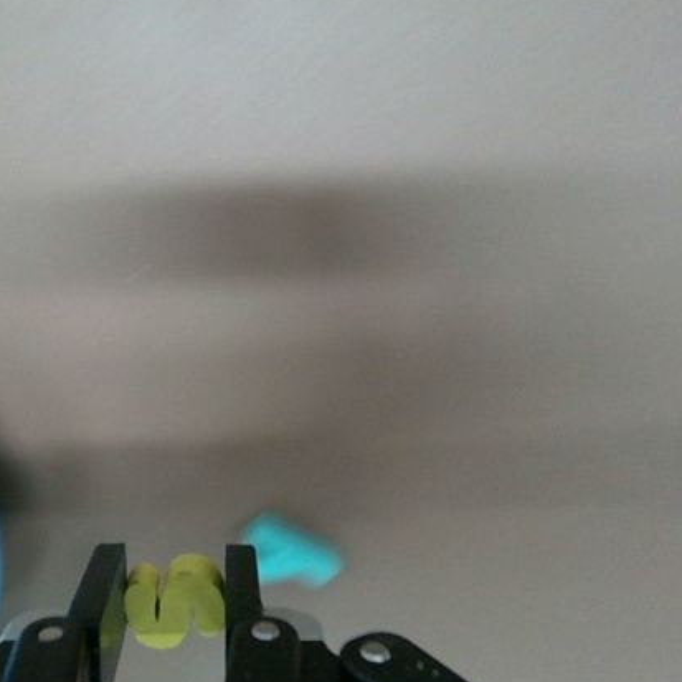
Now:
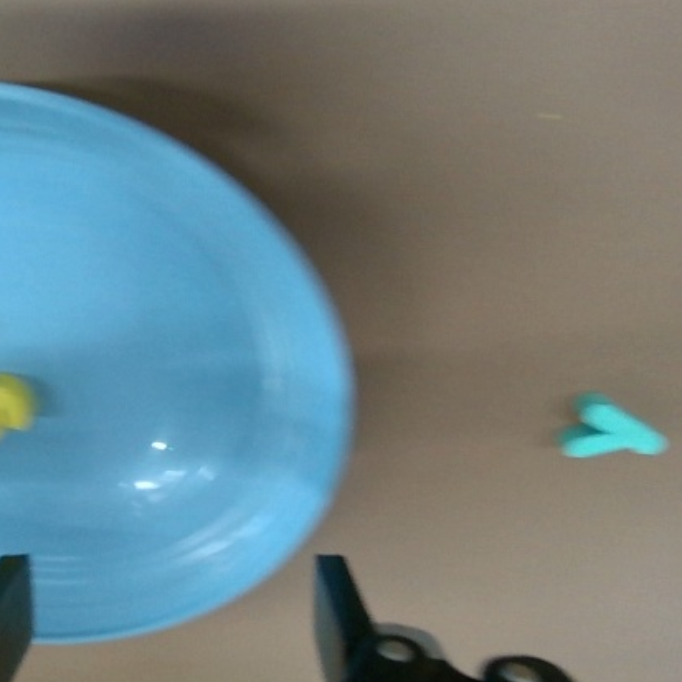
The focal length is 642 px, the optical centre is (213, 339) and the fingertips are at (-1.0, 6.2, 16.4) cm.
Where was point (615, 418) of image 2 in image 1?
[288, 537]
